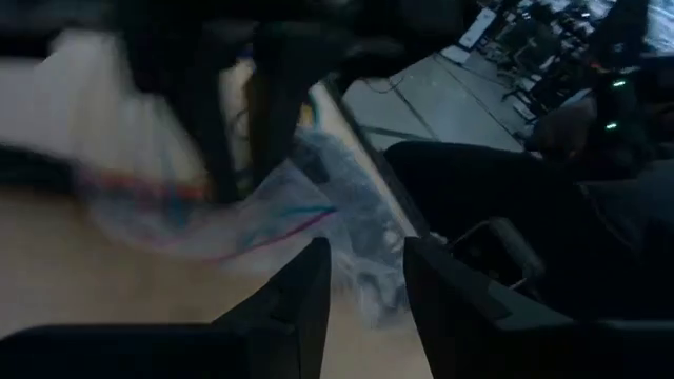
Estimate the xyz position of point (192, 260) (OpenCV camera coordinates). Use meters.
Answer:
(-0.068, 0.032, 0.158)

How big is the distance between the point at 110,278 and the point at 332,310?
0.102 m

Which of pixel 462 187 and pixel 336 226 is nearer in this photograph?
pixel 336 226

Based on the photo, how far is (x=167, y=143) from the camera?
199mm

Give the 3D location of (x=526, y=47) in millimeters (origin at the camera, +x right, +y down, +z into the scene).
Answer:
(2019, -1569, 3661)

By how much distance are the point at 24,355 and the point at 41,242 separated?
0.416 ft

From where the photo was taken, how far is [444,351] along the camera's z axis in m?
0.076

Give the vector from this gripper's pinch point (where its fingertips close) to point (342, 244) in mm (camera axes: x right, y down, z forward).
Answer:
(-8, 12, 95)

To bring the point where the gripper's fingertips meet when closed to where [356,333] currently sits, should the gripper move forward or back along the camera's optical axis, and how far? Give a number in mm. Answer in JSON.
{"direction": "forward", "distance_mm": 66}

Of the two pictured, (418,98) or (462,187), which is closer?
(462,187)

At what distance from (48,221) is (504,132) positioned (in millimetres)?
3646

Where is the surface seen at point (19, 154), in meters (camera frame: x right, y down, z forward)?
(-0.130, -0.016, 0.137)

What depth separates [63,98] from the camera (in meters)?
0.183

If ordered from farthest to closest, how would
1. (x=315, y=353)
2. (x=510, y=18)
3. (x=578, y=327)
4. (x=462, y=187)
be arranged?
1. (x=510, y=18)
2. (x=462, y=187)
3. (x=315, y=353)
4. (x=578, y=327)

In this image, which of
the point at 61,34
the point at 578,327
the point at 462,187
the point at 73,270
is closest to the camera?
the point at 578,327

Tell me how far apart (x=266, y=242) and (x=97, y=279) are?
0.076 meters

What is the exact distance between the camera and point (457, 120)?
9.280 ft

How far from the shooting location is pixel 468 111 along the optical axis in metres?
3.189

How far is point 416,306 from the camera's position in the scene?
0.307ft

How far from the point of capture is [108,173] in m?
0.167

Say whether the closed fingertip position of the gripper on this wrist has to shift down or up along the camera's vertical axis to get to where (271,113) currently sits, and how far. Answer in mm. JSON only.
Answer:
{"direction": "up", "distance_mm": 49}

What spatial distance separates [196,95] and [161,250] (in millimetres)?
78

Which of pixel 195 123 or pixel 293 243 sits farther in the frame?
pixel 293 243

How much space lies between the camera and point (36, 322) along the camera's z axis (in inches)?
4.51

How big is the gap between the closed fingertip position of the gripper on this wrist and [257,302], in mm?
52

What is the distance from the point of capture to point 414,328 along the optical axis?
19.8cm

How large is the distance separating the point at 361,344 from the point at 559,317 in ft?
0.418
